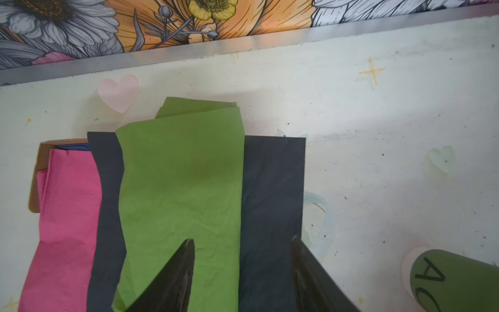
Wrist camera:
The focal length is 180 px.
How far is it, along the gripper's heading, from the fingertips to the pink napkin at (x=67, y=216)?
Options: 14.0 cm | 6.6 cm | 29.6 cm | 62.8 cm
6.6 cm
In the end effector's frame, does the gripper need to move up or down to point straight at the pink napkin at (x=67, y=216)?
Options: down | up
down
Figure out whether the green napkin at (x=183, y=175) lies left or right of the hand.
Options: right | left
left
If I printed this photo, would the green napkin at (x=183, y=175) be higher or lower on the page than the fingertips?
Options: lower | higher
higher
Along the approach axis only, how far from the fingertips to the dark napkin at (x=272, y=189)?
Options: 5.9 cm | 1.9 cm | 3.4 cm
5.9 cm
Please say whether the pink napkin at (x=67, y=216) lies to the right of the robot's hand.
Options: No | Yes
No
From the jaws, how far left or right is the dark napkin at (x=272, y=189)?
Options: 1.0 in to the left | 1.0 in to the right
1.0 in to the right
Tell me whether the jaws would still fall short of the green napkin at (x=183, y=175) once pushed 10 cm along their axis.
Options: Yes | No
No
